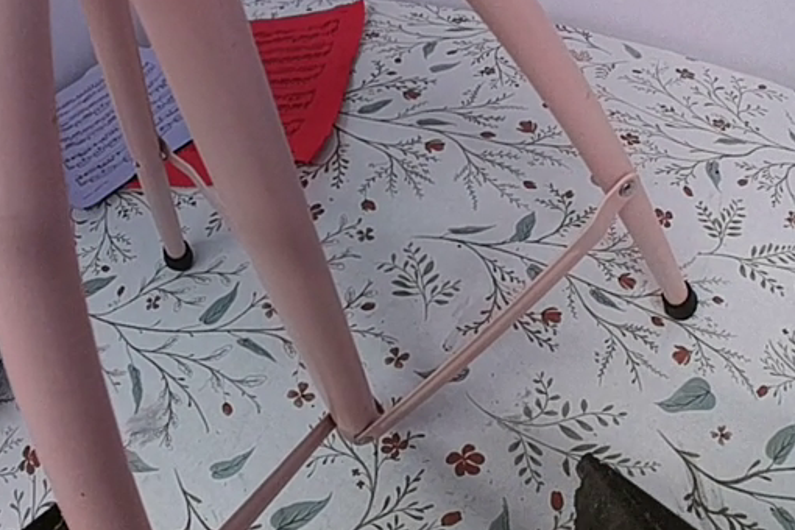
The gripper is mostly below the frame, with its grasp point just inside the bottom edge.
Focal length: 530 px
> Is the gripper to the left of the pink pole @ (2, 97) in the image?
no
